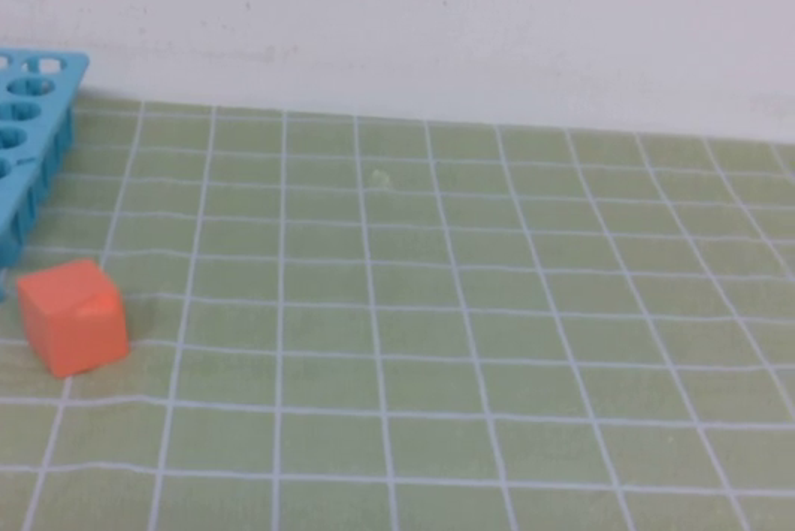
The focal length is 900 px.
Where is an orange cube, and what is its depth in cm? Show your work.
Pixel: (73, 316)
Opposite edges: (59, 265), (89, 370)
Apparent size = sqrt((89 - 59)^2 + (370 - 265)^2) = 109 px
True size ≈ 4.8 cm
Depth = focal length * true size / apparent size = 900 * 4.8 / 109 = 39.6 cm
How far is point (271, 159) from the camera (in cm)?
55.9
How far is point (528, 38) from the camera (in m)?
0.576
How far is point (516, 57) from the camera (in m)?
0.584
